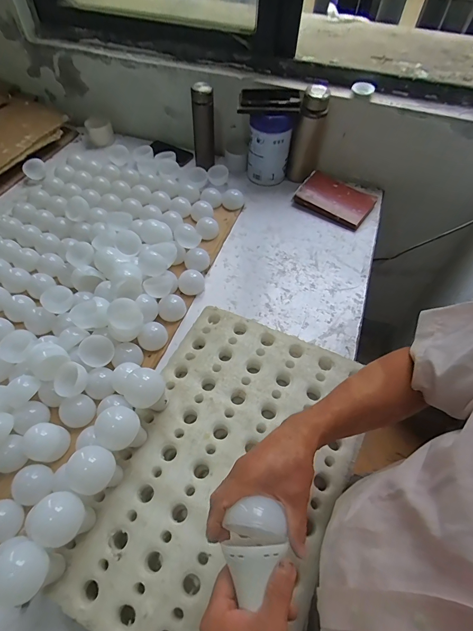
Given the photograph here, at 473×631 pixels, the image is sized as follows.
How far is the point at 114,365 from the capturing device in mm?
675

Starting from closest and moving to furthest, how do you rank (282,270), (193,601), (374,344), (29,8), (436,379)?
1. (436,379)
2. (193,601)
3. (282,270)
4. (29,8)
5. (374,344)

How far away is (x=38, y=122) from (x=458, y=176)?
1343mm

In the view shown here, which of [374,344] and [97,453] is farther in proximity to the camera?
[374,344]

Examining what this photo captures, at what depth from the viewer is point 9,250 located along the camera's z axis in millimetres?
848

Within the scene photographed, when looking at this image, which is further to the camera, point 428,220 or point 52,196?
point 428,220

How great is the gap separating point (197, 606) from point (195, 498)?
0.439ft

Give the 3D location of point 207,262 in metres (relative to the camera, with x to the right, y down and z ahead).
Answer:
(-0.079, -0.133, 0.874)

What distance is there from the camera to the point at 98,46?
111.3 centimetres

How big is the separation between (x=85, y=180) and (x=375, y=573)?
114.7 cm

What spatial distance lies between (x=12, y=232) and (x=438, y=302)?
1.44 meters

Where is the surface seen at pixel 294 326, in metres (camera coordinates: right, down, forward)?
(0.135, 0.030, 0.776)

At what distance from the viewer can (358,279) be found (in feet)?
2.86

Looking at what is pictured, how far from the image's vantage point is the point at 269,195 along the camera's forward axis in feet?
3.48

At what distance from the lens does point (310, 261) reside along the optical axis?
2.954ft

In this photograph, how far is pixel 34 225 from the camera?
0.91 meters

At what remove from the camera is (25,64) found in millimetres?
1192

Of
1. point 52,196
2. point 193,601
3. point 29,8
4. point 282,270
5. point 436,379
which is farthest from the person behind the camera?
point 29,8

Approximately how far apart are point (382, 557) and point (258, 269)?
688 mm

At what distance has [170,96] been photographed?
1114mm

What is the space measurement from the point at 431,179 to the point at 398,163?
0.12 metres

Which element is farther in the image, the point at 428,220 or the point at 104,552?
the point at 428,220

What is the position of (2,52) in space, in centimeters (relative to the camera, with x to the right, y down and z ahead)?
(-80.2, -88.9, 118.7)
